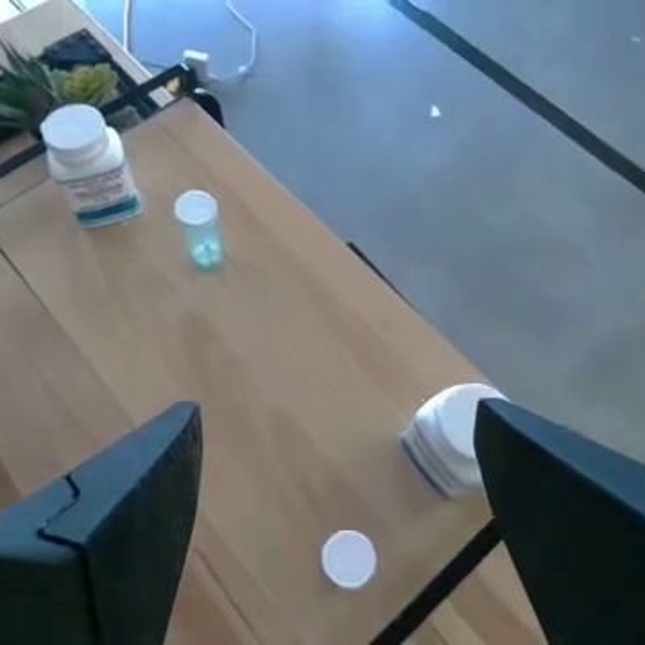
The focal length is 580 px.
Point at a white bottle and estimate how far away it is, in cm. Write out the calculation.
Position in the image: (88, 167)
Endpoints: (69, 106), (106, 222)
Apparent size = sqrt((106 - 69)^2 + (222 - 106)^2) = 122 px
Actual size ≈ 8.4 cm
Depth = focal length * actual size / apparent size = 580 * 8.4 / 122 = 39.9 cm
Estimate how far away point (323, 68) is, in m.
1.897
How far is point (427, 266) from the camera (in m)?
1.585
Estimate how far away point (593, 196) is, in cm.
168.4
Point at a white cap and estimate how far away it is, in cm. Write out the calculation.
Position in the image: (346, 552)
Endpoints: (348, 531), (348, 588)
Apparent size = 588 - 531 = 57 px
Actual size ≈ 2.6 cm
Depth = focal length * actual size / apparent size = 580 * 2.6 / 57 = 26.5 cm
